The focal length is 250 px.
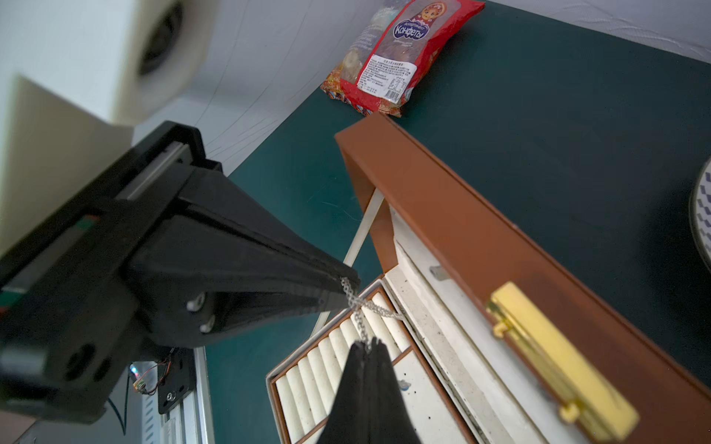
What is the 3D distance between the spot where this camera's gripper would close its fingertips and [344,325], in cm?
17.7

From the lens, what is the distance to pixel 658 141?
0.27 metres

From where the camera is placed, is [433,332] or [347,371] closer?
[347,371]

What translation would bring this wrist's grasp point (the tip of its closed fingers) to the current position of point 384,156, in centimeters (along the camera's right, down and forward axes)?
(0.9, -7.6, 1.9)

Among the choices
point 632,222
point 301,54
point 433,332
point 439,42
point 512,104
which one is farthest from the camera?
point 301,54

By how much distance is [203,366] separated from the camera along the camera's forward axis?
0.40m

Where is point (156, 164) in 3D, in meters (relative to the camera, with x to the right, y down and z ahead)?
(-0.080, -0.018, 0.095)

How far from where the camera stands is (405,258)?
21.9 centimetres

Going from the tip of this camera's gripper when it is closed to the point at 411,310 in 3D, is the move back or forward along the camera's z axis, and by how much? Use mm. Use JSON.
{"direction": "forward", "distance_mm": 146}

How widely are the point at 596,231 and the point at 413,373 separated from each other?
0.23 meters

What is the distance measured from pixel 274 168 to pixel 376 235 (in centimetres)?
38.6

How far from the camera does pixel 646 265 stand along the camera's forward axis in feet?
0.76

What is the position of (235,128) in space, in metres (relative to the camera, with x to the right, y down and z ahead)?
(-0.297, -0.188, 0.572)

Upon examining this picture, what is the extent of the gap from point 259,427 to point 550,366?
0.39 meters

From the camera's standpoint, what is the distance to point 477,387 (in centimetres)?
19.8

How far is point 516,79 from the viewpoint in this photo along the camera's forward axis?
368 millimetres

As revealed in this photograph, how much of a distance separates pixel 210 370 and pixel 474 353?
1.304 ft

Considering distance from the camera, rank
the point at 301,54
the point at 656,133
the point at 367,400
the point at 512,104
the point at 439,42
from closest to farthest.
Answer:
the point at 367,400 → the point at 656,133 → the point at 512,104 → the point at 439,42 → the point at 301,54

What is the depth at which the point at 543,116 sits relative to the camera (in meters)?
0.33

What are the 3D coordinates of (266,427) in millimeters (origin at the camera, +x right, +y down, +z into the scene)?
(-125, 253, 318)

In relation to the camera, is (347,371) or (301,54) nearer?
(347,371)

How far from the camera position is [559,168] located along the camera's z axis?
0.29 m

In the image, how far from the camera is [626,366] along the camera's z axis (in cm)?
5.6

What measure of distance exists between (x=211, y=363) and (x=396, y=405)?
0.45 m

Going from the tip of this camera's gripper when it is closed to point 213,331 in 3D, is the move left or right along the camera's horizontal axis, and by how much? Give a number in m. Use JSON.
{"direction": "left", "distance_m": 0.063}

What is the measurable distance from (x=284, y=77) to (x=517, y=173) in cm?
50.4

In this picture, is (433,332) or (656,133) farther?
(656,133)
